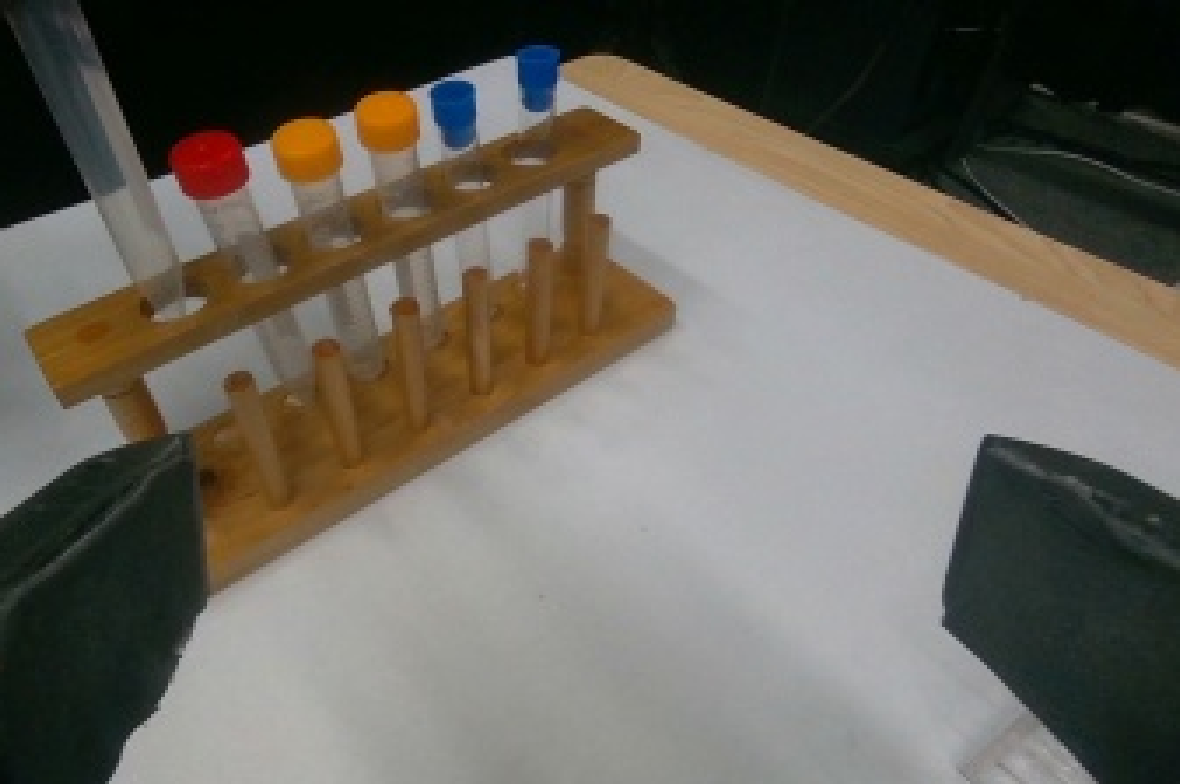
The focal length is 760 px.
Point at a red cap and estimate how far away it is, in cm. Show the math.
Pixel: (204, 159)
Edge pixels: (177, 174), (243, 152)
Size in pixels = √((243 − 177)² + (174 − 152)²) = 70 px
Physical size ≈ 2.0 cm
Depth = focal length × physical size ÷ size in pixels = 760 × 2.0 ÷ 70 = 21.7 cm
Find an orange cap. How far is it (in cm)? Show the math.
Pixel: (302, 141)
Edge pixels: (275, 160), (335, 140)
Size in pixels = √((335 − 275)² + (160 − 140)²) = 63 px
Physical size ≈ 1.9 cm
Depth = focal length × physical size ÷ size in pixels = 760 × 1.9 ÷ 63 = 22.9 cm
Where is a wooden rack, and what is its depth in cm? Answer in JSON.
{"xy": [299, 463], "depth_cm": 29.0}
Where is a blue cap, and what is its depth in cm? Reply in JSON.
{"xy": [453, 96], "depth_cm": 26.3}
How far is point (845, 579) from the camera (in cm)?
26.3
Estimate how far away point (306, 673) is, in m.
0.247
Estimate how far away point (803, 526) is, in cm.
27.9
